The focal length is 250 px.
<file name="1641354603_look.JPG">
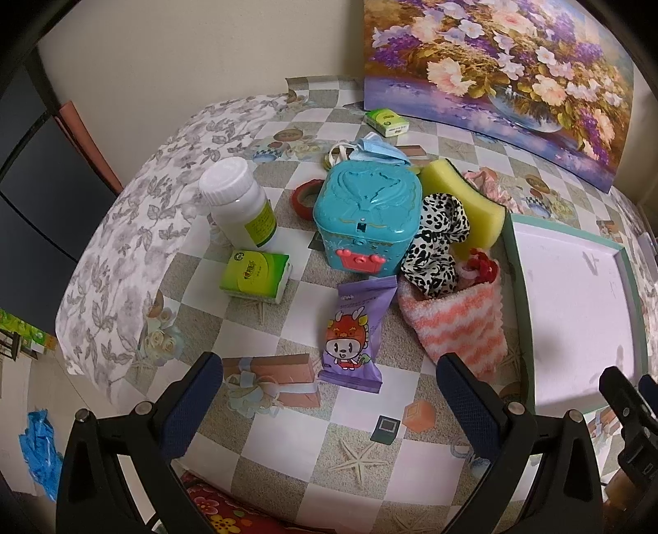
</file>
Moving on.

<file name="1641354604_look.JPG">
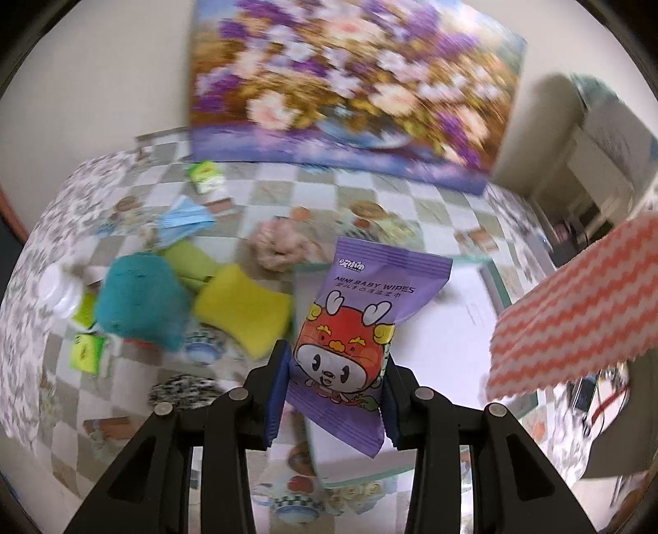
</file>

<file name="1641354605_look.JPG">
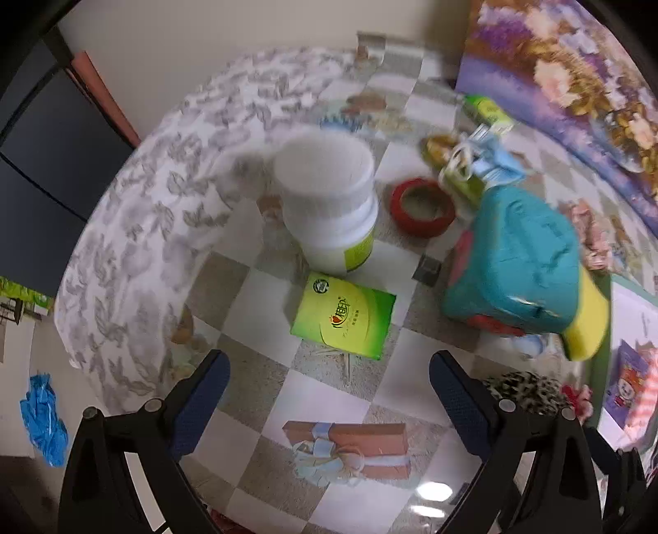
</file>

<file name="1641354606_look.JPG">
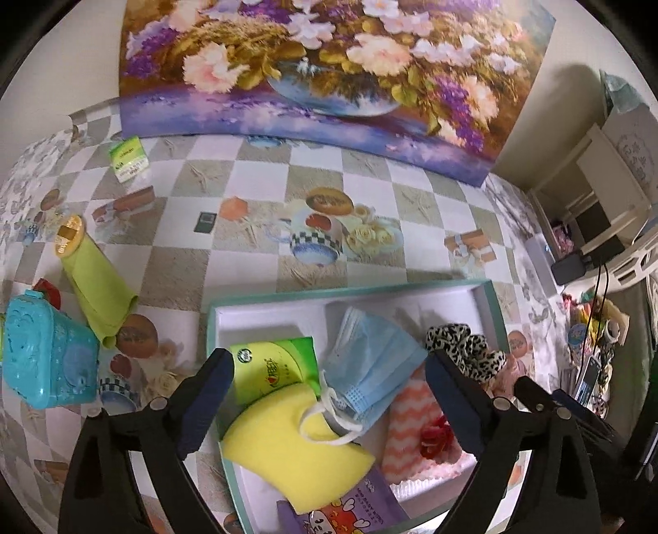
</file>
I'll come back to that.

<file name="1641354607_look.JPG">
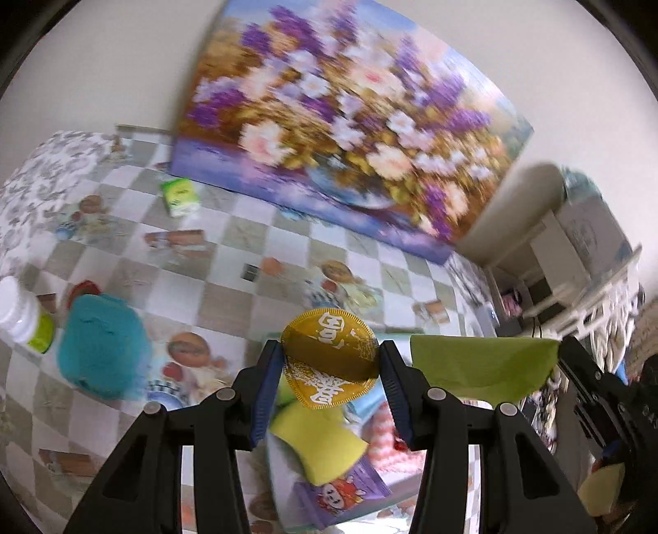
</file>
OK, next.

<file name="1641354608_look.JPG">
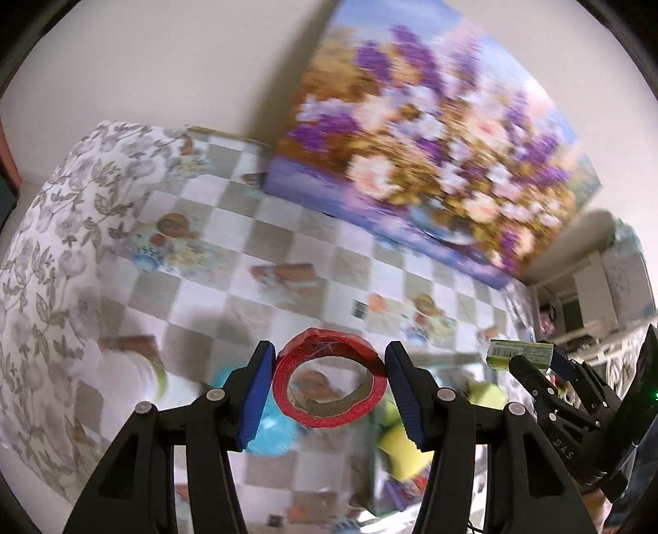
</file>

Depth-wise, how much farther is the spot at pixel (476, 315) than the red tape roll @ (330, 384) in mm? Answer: 148
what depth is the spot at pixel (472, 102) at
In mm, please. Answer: 240
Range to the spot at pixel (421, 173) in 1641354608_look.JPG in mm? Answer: 341
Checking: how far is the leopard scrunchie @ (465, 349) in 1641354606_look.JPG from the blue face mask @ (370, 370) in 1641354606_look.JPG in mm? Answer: 99
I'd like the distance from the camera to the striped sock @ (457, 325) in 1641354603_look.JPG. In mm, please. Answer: 169
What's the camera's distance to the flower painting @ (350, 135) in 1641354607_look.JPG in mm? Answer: 343
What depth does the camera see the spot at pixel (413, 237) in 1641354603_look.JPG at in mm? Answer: 177
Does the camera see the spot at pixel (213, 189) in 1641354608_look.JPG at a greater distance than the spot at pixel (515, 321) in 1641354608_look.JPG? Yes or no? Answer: No.
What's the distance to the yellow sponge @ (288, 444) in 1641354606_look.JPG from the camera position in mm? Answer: 130
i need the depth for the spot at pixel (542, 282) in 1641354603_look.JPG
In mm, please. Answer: 215
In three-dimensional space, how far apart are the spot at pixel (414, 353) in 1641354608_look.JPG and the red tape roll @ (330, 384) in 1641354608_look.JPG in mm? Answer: 151
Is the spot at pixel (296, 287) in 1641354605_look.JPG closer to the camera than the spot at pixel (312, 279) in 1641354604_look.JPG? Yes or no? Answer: Yes.
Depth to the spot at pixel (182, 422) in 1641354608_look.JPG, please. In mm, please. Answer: 62
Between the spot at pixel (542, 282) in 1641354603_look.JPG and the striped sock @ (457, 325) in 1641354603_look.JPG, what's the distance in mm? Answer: 162
